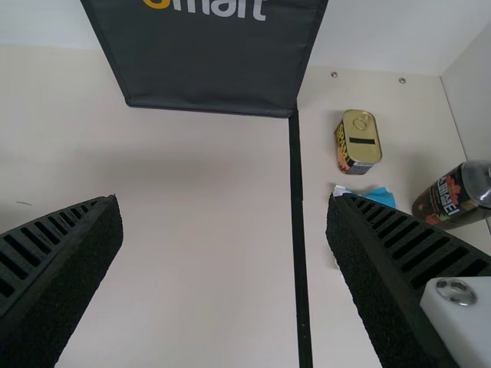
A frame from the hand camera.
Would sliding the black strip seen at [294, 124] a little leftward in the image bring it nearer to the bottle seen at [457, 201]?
No.

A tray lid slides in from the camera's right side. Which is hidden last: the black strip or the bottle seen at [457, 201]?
The black strip.

